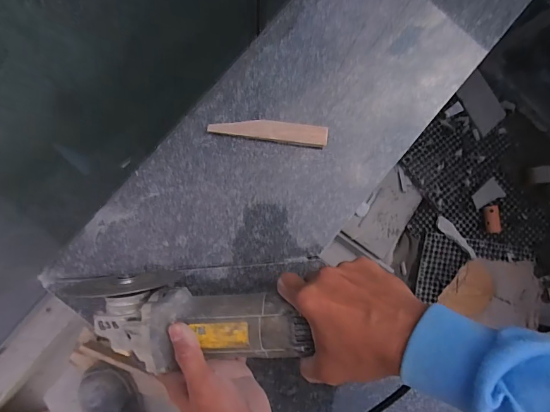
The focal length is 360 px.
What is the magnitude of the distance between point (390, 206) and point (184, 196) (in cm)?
124.6

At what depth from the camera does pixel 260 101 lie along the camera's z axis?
1.405ft

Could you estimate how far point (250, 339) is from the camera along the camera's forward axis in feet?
1.044

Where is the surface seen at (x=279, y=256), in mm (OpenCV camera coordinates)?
(5, 59, 419)

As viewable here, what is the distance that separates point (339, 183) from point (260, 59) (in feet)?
0.574

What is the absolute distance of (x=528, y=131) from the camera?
1.671 m

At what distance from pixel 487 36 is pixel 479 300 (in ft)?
4.426

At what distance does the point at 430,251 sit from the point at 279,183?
52.05 inches

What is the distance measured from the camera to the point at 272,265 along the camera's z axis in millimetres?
417

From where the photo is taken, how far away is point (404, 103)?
43.7 centimetres

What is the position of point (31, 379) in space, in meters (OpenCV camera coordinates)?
(-0.911, 0.650, 1.357)

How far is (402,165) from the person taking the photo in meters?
1.526

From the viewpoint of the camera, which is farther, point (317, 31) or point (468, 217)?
point (468, 217)

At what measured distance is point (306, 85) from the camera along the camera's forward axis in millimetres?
430

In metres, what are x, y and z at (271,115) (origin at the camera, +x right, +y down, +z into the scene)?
(-0.004, -0.107, 0.427)

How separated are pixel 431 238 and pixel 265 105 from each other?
1.339m

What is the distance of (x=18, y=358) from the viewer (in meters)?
1.216

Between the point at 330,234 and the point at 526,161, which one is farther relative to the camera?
the point at 526,161

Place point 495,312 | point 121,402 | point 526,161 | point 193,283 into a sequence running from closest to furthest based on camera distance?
point 193,283 < point 121,402 < point 495,312 < point 526,161

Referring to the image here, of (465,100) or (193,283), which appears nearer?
(193,283)

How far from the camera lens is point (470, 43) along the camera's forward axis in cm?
44.3

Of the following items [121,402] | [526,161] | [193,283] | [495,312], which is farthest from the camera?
[526,161]

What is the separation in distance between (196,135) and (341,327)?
267 mm
